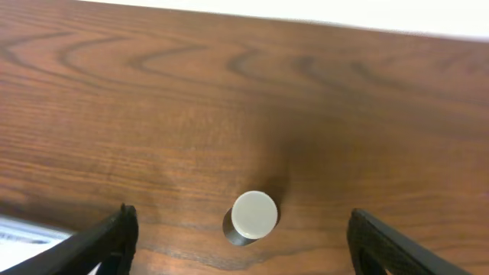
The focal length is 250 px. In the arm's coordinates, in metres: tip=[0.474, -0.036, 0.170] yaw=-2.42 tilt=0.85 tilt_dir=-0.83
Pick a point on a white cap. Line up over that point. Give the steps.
White cap: at (254, 212)
Where the gripper would land: (244, 234)
Gap right in the image ≈ 0.006 m
Gap up in the image ≈ 0.013 m
Image right, in the arm's axes = (cos(yaw), sin(yaw)) = (cos(-2.42), sin(-2.42)) = (-0.751, -0.661)
Image up, in the arm's axes = (-sin(yaw), cos(yaw)) = (0.661, -0.751)
Move = gap right · image right + gap up · image up = 0.006 · (-0.751, -0.661) + 0.013 · (0.661, -0.751) = (0.004, -0.014) m
New position = tip + move = (0.474, -0.036) + (0.004, -0.014) = (0.478, -0.050) m
Length of the move = √(0.004² + (-0.014)²) = 0.015 m
Already lined up (within 0.02 m)? 0.015 < 0.02, so yes
